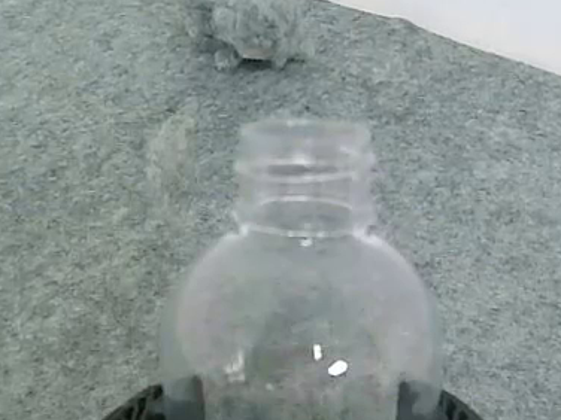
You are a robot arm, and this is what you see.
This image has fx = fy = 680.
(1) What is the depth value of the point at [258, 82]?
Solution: The point at [258, 82] sits about 12.1 inches away.
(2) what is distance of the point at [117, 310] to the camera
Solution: I'd say 8.9 inches.
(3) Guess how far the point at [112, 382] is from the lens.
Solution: I'd say 8.2 inches.
